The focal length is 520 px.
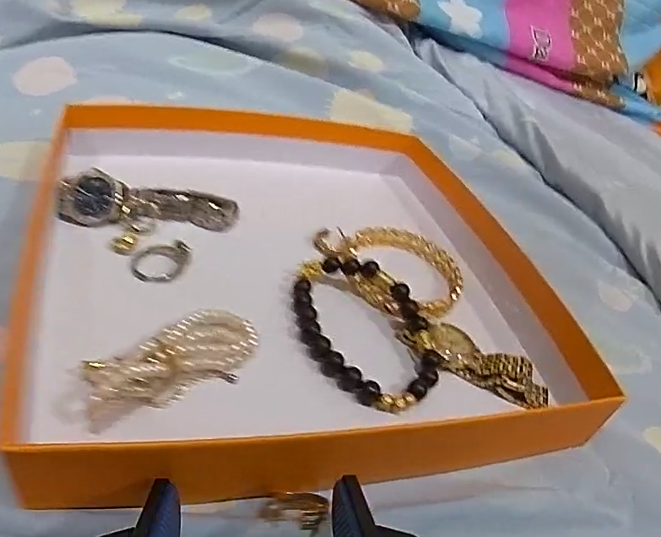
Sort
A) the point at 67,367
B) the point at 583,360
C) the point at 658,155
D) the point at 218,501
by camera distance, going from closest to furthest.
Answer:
1. the point at 218,501
2. the point at 67,367
3. the point at 583,360
4. the point at 658,155

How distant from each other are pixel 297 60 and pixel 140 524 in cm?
38.9

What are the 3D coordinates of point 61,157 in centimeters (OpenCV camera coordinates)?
(-12.2, -5.6, 21.5)

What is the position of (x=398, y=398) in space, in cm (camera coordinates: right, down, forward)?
(2.4, 4.4, 17.3)

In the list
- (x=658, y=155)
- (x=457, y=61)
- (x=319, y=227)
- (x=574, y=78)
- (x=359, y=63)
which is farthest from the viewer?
(x=574, y=78)

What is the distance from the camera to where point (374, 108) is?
15.16 inches

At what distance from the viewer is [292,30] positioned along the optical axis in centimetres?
44.7

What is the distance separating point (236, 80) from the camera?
370mm

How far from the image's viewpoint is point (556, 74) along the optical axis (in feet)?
2.240

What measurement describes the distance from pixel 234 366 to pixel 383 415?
54 millimetres

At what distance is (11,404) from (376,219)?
209 millimetres

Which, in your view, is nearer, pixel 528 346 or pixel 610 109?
pixel 528 346

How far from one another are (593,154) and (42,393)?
0.490 meters

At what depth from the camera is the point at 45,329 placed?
0.156 meters

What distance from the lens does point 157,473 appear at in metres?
0.109

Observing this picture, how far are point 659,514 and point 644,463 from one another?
27 millimetres

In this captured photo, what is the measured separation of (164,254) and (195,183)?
6.2 centimetres

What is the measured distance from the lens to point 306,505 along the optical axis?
13.3 centimetres

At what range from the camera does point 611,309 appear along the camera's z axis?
28.9 cm

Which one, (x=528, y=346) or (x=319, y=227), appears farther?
(x=319, y=227)

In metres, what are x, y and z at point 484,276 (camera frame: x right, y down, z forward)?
(0.078, 0.002, 0.257)

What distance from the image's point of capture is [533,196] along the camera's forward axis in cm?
37.3

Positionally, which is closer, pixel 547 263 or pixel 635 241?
pixel 547 263
